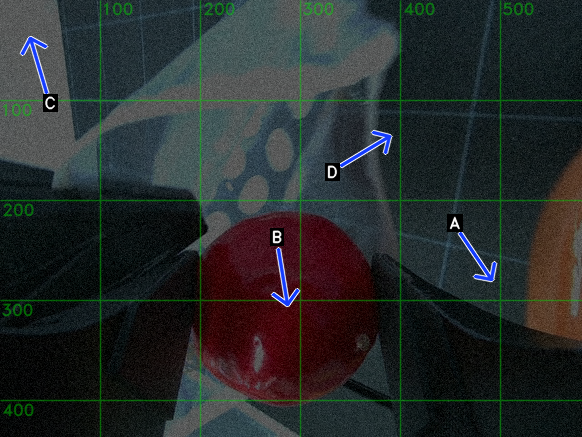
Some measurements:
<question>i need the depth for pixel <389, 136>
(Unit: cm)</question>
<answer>Estimated at 31.5 cm.</answer>
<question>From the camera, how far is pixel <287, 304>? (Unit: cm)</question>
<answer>Somewhere near 11.2 cm.</answer>
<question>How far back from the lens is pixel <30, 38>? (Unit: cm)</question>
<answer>It's about 58.9 cm away.</answer>
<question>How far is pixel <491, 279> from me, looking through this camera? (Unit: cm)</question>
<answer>Approximately 29.3 cm.</answer>
